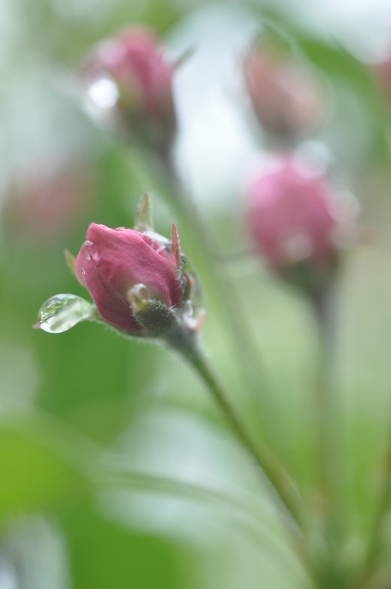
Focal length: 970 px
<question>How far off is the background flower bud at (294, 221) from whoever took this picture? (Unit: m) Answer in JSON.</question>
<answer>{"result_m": 0.116}</answer>
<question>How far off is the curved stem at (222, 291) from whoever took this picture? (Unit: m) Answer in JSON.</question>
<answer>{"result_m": 0.119}</answer>
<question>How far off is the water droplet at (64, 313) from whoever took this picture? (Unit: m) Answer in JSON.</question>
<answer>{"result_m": 0.085}</answer>
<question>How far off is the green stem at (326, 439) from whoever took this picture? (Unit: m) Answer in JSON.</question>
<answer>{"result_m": 0.111}</answer>
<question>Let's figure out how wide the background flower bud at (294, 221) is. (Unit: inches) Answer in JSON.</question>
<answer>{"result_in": 0.4}</answer>
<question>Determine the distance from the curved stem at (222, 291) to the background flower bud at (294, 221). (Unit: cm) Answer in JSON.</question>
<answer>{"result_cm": 1.2}</answer>
